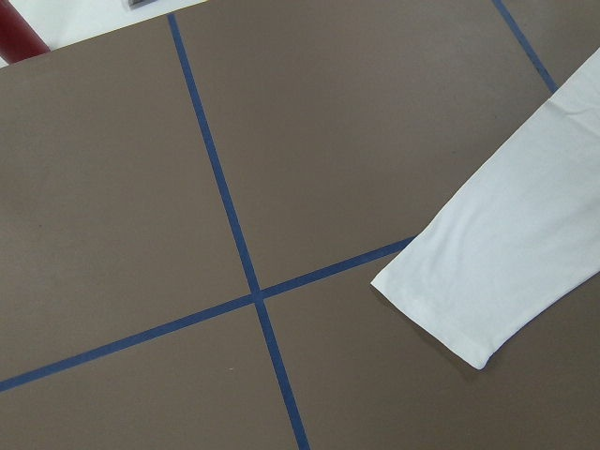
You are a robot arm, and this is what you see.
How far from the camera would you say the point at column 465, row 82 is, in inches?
20.4 inches

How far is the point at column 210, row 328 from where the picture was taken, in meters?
0.445 meters

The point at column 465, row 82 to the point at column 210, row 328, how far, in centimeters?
40.5 centimeters

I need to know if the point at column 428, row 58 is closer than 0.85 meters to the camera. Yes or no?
yes

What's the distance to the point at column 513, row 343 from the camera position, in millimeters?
422 millimeters

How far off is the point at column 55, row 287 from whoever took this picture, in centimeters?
46.9 centimeters

